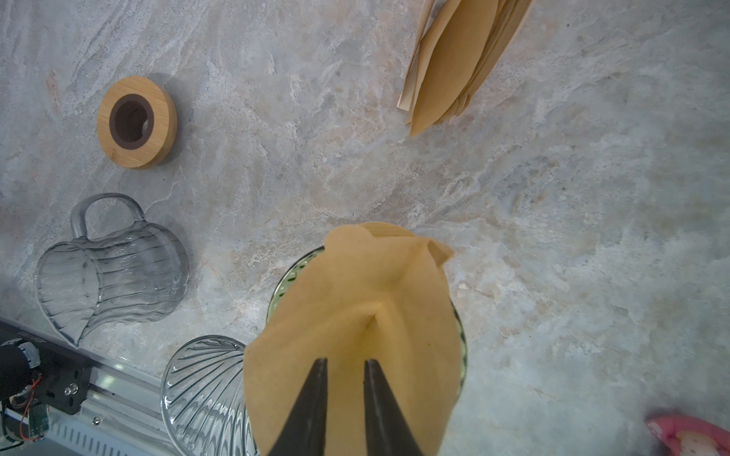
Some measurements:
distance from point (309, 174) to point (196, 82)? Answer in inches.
Approximately 7.1 in
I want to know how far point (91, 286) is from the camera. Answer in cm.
Approximately 22.7 cm
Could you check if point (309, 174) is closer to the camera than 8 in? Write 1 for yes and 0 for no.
0
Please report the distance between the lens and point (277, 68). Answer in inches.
Approximately 11.6 in
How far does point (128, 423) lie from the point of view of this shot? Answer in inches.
Approximately 12.9 in
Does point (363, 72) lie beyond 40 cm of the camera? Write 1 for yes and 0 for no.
0
